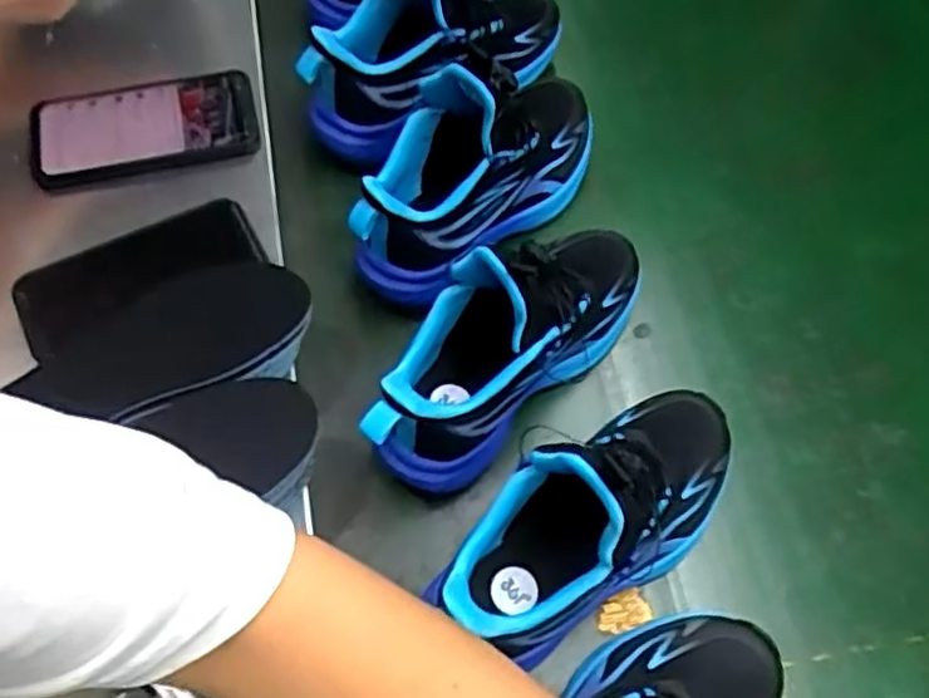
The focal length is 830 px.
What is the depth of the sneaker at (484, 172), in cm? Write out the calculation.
Edges: (361, 181), (582, 181)
Actual span parallel to the image plane ≈ 15.6 cm
Apparent span = 582 − 361 = 221 px
Depth = focal length × actual span ÷ apparent span = 830 × 15.6 ÷ 221 = 58.6 cm
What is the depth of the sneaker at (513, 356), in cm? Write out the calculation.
Edges: (378, 458), (618, 233)
Actual span parallel to the image plane ≈ 20.6 cm
Apparent span = √((618 − 378)² + (458 − 233)²) = 329 px
Depth = focal length × actual span ÷ apparent span = 830 × 20.6 ÷ 329 = 52.0 cm
